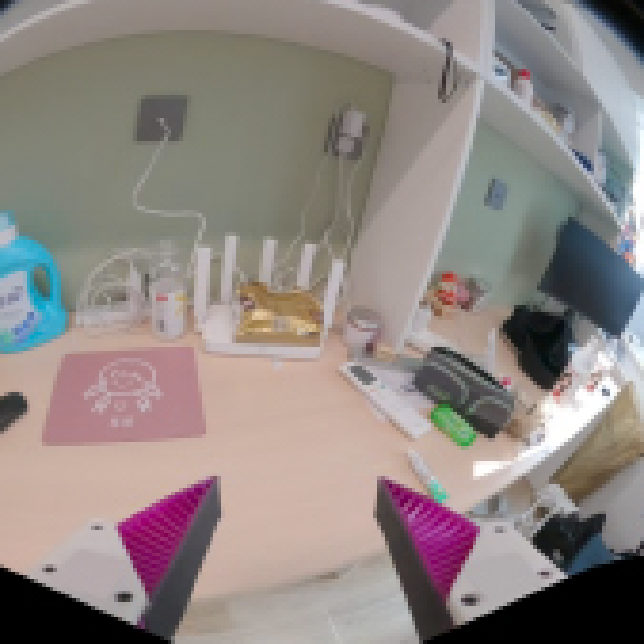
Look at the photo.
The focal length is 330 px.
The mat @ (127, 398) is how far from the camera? Approx. 0.445m.
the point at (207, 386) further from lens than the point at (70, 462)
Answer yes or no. Yes.
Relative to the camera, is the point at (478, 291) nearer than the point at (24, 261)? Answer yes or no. No.
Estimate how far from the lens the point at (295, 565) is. Approx. 0.300m.
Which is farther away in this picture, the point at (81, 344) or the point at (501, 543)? The point at (81, 344).
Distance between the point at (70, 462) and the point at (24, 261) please Approx. 0.364m.
